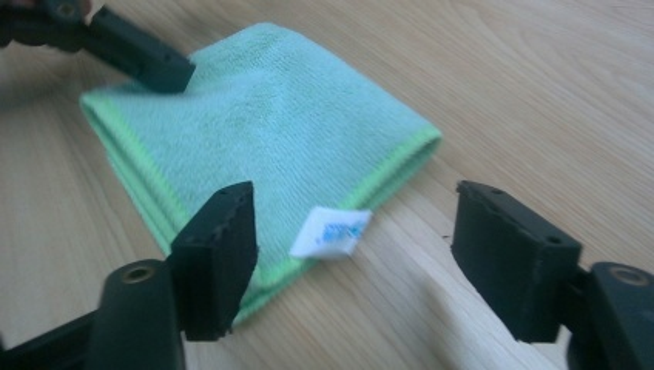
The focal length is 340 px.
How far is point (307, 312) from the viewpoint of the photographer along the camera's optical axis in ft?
0.44

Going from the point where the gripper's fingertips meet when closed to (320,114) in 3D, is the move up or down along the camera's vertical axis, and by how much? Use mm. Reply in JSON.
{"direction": "up", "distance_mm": 41}

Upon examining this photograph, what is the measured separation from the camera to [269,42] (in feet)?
0.60

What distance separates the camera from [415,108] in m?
0.18

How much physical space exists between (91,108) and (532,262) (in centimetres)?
18.1

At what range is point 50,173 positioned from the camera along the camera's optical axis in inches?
7.71

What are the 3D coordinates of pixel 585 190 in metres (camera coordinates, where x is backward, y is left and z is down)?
(-0.144, -0.112, 0.003)

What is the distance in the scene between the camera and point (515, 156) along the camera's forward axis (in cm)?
15.7

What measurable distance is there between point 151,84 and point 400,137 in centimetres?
11.7

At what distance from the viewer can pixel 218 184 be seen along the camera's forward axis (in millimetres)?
149

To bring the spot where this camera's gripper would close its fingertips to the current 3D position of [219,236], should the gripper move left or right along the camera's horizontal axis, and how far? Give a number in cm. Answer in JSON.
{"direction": "left", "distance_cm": 3.1}

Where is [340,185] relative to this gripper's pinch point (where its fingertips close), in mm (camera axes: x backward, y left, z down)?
(-35, 3, -6)

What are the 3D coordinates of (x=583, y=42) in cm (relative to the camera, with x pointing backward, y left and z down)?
(-18.7, -14.5, -8.0)

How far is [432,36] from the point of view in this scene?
0.683 feet

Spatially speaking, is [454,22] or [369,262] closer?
[369,262]

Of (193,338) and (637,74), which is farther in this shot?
(637,74)

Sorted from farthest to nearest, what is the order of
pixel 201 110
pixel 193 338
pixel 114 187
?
1. pixel 114 187
2. pixel 201 110
3. pixel 193 338

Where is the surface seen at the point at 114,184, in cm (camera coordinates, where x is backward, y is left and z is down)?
(-18.4, 11.7, 0.0)

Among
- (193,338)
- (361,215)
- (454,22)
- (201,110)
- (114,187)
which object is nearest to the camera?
(193,338)

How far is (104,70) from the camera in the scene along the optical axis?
9.50 inches

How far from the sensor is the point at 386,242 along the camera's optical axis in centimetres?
14.5

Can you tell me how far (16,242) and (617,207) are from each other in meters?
0.29

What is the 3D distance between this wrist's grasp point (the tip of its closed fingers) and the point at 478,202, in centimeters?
4.0

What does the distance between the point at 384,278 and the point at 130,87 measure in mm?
147

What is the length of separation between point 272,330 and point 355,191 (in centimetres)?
6.6

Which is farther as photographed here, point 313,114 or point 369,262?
point 313,114

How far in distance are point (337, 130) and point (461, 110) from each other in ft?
0.23
